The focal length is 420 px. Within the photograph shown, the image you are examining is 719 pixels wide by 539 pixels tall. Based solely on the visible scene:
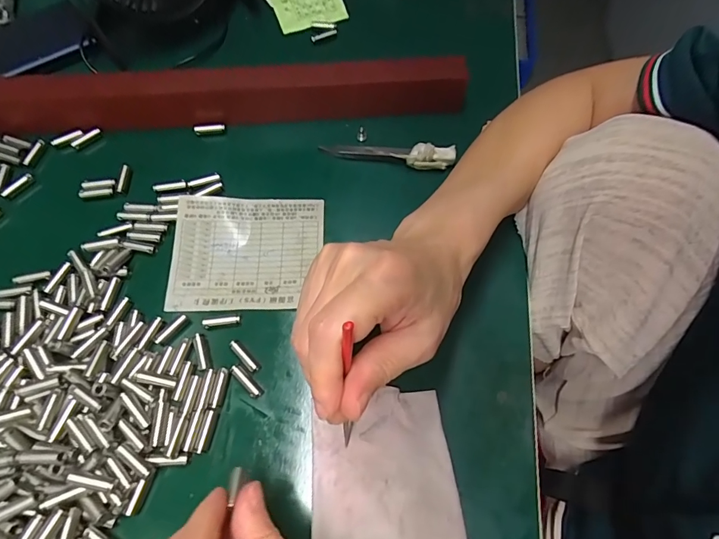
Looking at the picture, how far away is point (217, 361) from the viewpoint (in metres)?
0.275

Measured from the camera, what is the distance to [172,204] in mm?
320

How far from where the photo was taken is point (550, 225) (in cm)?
26.1

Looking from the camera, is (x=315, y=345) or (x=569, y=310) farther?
(x=569, y=310)

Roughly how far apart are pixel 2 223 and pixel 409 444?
1.111 feet

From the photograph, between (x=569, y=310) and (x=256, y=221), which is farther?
(x=256, y=221)

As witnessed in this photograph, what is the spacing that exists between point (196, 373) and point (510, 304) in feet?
0.721

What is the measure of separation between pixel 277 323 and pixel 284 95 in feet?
0.593

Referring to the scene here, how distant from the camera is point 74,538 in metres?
0.232

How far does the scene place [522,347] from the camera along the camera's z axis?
0.286 meters

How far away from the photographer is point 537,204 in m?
0.272

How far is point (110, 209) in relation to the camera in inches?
12.55

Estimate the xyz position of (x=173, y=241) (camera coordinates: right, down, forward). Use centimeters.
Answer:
(-13.7, -2.0, 31.2)

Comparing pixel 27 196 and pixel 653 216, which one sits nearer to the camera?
pixel 653 216

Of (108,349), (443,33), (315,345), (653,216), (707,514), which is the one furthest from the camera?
(443,33)

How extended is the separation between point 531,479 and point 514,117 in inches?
9.19

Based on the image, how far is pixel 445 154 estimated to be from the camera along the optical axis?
32.9 cm

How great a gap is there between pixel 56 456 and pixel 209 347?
9.7cm

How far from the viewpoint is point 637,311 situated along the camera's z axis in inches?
9.13

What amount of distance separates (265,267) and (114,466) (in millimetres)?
150

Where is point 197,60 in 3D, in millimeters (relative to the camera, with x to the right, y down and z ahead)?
(-156, -201, 406)

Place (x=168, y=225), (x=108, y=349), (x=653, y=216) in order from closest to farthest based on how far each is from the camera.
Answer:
(x=653, y=216) < (x=108, y=349) < (x=168, y=225)

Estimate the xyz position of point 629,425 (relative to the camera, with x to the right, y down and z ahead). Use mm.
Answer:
(209, 121, 327)
